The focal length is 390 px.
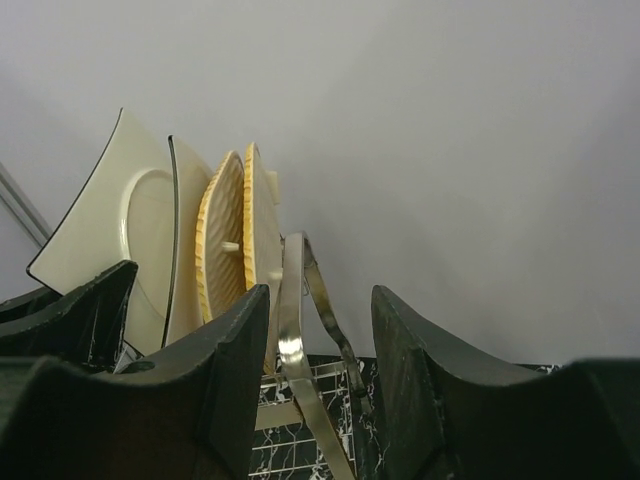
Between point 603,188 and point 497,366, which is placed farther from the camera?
point 603,188

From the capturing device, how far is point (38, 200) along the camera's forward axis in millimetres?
742

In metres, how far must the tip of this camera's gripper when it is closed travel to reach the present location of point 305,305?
0.600

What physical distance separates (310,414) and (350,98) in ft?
1.198

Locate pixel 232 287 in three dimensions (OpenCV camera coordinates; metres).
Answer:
(-0.067, 0.032, 0.289)

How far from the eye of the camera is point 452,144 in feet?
1.598

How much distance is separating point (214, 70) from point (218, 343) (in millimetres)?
497

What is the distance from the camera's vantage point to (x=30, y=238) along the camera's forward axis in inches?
30.36

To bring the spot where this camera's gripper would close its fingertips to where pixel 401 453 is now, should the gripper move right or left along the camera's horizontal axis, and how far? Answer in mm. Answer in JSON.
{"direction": "right", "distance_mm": 21}

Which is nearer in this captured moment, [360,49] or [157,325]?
[157,325]

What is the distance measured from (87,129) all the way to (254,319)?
2.086 feet

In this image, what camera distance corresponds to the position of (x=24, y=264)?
0.761 meters

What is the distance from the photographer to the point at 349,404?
70.7 cm

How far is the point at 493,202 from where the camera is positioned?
1.707ft

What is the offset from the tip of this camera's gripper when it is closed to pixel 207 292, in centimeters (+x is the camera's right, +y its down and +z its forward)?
(-7.7, 1.3, 11.6)

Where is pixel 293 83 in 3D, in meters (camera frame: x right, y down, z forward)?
(-0.038, -0.202, 0.490)

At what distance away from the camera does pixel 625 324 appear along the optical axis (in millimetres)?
587

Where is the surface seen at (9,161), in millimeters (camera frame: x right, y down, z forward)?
(-566, -149, 696)

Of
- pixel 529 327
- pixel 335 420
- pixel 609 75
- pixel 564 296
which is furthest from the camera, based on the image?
pixel 335 420

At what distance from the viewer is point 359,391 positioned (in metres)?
0.714

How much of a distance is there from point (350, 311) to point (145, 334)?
0.461m

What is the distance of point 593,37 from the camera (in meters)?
0.388

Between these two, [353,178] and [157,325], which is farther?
[353,178]

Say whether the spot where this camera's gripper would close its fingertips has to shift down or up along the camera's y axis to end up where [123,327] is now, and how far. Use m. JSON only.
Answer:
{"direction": "down", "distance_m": 0.043}

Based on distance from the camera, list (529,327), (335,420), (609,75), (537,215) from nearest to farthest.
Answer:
(609,75), (537,215), (529,327), (335,420)

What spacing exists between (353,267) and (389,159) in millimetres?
203

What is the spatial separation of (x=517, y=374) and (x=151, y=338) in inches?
11.64
